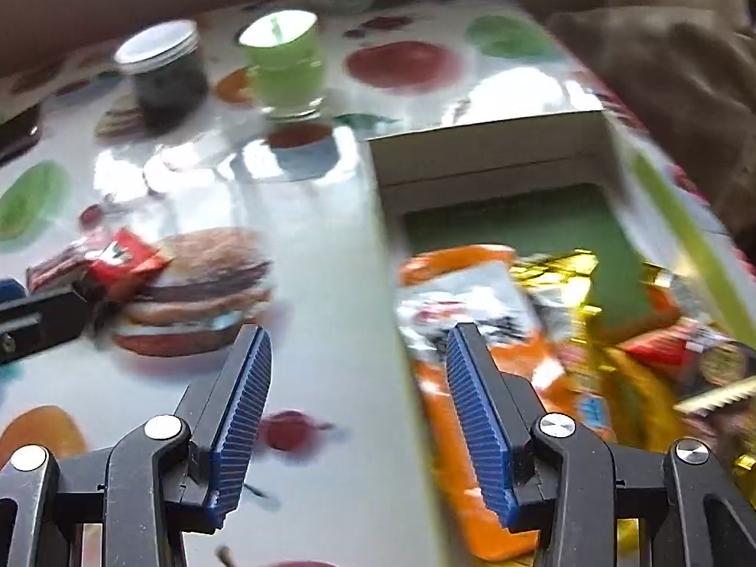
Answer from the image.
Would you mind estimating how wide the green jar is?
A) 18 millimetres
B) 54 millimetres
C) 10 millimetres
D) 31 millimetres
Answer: B)
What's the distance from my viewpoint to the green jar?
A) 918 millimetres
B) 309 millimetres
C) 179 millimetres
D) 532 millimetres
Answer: B)
